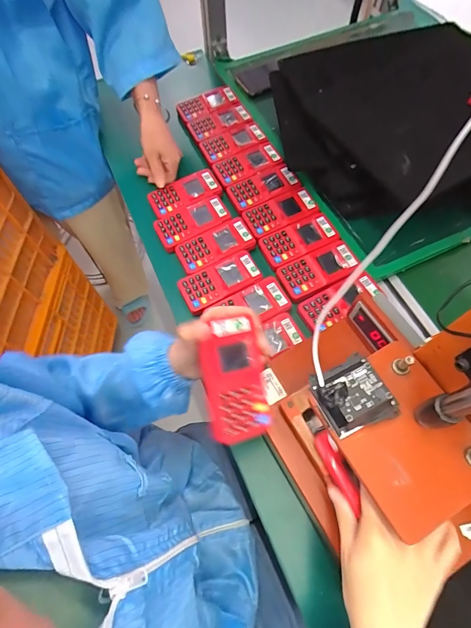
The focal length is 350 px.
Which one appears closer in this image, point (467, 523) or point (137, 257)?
point (467, 523)

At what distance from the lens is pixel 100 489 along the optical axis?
27.0 centimetres

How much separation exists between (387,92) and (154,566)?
0.672m

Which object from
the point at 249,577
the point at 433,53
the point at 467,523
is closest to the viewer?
the point at 467,523

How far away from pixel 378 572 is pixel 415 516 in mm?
57

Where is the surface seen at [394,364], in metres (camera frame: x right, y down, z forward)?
(0.148, 0.047, 0.327)

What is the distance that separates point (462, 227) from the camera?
0.559m

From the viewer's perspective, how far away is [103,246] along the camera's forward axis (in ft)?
3.385

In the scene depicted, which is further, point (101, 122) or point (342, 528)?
point (101, 122)

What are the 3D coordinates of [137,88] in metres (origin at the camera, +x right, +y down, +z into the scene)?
(-0.153, -0.354, 0.554)

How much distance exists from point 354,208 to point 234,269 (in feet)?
0.719

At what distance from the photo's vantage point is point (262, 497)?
46.0cm

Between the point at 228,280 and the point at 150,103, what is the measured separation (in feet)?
1.052

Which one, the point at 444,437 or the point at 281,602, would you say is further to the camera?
the point at 281,602

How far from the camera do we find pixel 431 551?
291mm

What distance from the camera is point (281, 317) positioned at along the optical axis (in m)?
0.504

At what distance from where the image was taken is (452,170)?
0.461 m

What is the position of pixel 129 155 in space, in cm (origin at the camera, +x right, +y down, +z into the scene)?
(-19.2, -28.8, 64.1)

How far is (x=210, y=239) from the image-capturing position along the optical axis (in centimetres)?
56.7

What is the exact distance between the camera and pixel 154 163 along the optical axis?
23.34 inches

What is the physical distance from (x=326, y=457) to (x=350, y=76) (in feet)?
1.905

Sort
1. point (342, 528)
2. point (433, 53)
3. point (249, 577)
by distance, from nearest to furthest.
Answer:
point (342, 528), point (249, 577), point (433, 53)

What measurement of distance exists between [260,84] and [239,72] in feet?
0.208
